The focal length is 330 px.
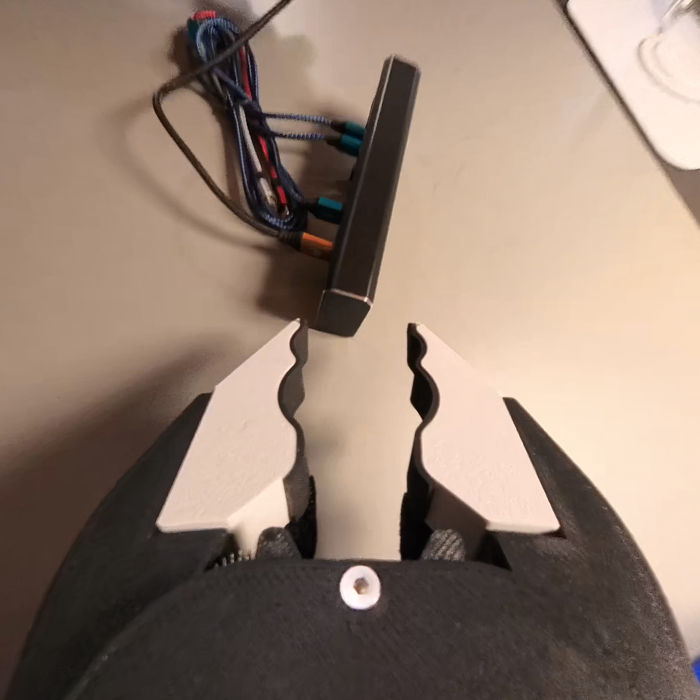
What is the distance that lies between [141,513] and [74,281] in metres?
0.180

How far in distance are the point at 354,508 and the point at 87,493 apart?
0.126 metres

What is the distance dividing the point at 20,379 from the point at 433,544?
210mm

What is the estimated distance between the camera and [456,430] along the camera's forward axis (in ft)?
0.272

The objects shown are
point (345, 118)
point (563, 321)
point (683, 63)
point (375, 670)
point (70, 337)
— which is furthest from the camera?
point (683, 63)

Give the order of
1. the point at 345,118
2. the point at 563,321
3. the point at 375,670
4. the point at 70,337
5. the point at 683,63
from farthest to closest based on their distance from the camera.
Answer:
1. the point at 683,63
2. the point at 345,118
3. the point at 563,321
4. the point at 70,337
5. the point at 375,670

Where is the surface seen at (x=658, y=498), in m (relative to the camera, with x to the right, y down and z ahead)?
(0.190, 0.092, 0.195)

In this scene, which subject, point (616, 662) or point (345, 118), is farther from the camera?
point (345, 118)

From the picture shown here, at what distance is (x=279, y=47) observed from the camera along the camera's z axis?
0.880ft

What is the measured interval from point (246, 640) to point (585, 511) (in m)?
0.064

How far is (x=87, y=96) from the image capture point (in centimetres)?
22.9

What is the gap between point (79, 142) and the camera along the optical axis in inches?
8.56

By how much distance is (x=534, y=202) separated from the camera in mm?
256

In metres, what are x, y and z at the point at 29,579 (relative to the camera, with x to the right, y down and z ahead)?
(-0.136, 0.099, 0.146)

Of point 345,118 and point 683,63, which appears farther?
point 683,63

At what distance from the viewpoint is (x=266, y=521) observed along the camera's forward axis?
6.8cm

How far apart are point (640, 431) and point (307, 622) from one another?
0.254 m

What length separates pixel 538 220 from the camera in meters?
0.251

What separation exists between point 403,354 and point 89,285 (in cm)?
18.0

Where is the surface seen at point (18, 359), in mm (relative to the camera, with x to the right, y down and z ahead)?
(-164, 6, 173)

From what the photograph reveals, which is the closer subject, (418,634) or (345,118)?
(418,634)

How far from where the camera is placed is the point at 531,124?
0.283 m

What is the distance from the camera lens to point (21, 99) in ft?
0.725
